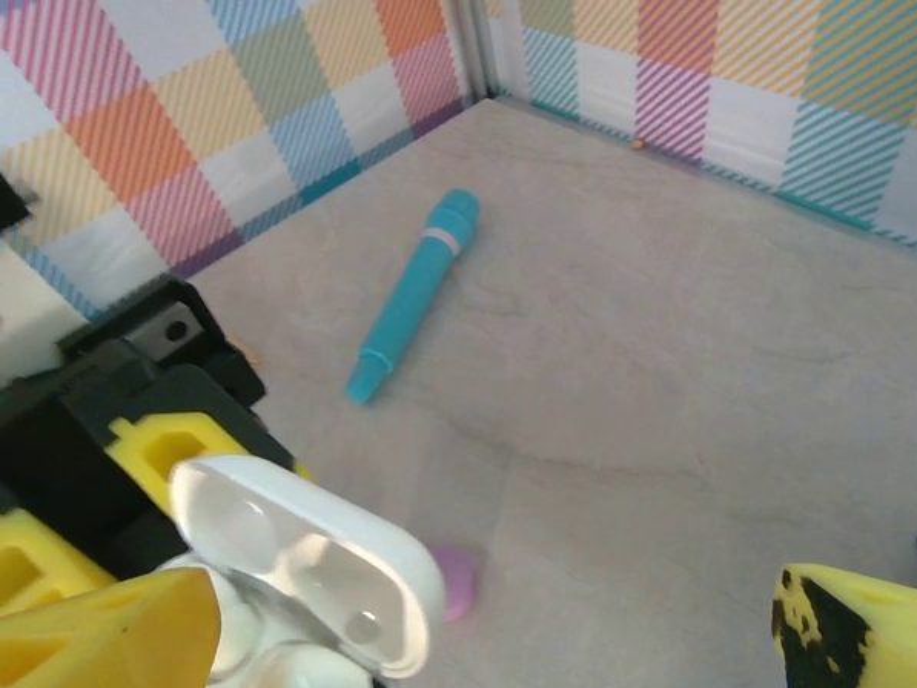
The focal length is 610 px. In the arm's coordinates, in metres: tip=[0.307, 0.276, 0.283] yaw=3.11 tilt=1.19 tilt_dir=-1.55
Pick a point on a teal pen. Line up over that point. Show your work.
Teal pen: at (412, 292)
Going straight down, the gripper lands: below the image
Error right in the image ≈ -0.100 m
Error up in the image ≈ 0.356 m
Image right, in the arm's axes = (cos(yaw), sin(yaw)) = (cos(3.11), sin(3.11)) = (-1.000, 0.032)
Image up, in the arm's axes = (-sin(yaw), cos(yaw)) = (-0.032, -1.000)
Move = error right · image right + error up · image up = -0.100 · (-1.000, 0.032) + 0.356 · (-0.032, -1.000) = (0.089, -0.359) m
Target = tip + move = (0.307, 0.276) + (0.089, -0.359) = (0.396, -0.083) m
Length of the move = √(0.089² + (-0.359)²) = 0.370 m
Lined up to begin with (within 0.02 m)? 0.370 ≥ 0.02, so no
